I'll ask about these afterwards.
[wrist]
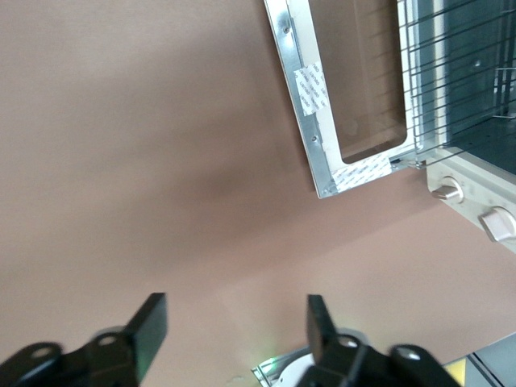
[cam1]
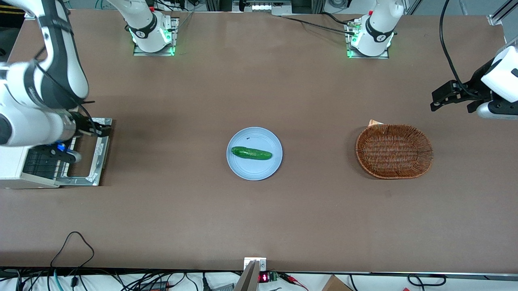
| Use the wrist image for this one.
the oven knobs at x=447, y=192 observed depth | 39 cm |
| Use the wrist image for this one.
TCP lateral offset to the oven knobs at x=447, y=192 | right 24 cm |
